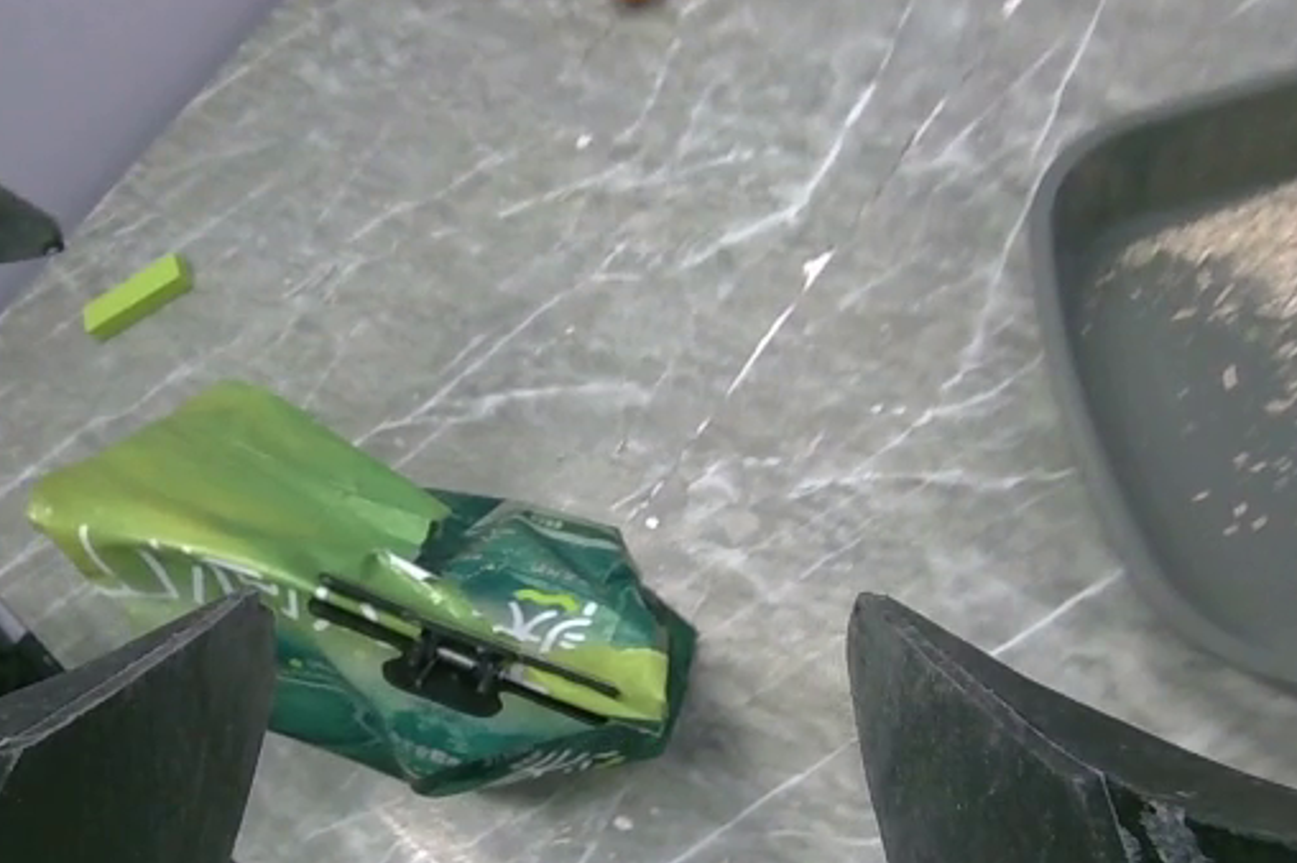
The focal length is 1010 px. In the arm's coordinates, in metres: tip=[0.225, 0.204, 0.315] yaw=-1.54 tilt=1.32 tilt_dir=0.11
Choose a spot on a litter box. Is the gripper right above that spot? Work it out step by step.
Litter box: pixel (1229, 547)
Spot straight below the gripper: (830, 836)
Error right in the picture: about 0.171 m
Error up in the picture: about 0.106 m
Picture right, in the arm's axes = (cos(yaw), sin(yaw)) = (cos(-1.54), sin(-1.54)) = (0.031, -1.000)
Picture up, in the arm's axes = (-sin(yaw), cos(yaw)) = (1.000, 0.031)
Move = error right * picture right + error up * picture up = 0.171 * (0.031, -1.000) + 0.106 * (1.000, 0.031) = (0.111, -0.168) m
Goal = tip + move = (0.225, 0.204) + (0.111, -0.168) = (0.336, 0.036) m
Length of the move = sqrt(0.111^2 + (-0.168)^2) = 0.201 m
Lined up (within 0.02 m)? 0.201 >= 0.02, so no
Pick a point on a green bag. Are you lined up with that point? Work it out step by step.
Green bag: pixel (476, 639)
Spot straight below the gripper: (830, 836)
Error right in the picture: about -0.079 m
Error up in the picture: about 0.041 m
Picture right, in the arm's axes = (cos(yaw), sin(yaw)) = (cos(-1.54), sin(-1.54)) = (0.031, -1.000)
Picture up, in the arm's axes = (-sin(yaw), cos(yaw)) = (1.000, 0.031)
Move = error right * picture right + error up * picture up = -0.079 * (0.031, -1.000) + 0.041 * (1.000, 0.031) = (0.039, 0.080) m
Goal = tip + move = (0.225, 0.204) + (0.039, 0.080) = (0.264, 0.284) m
Length of the move = sqrt(0.039^2 + 0.080^2) = 0.089 m
Lined up (within 0.02 m)? 0.089 >= 0.02, so no
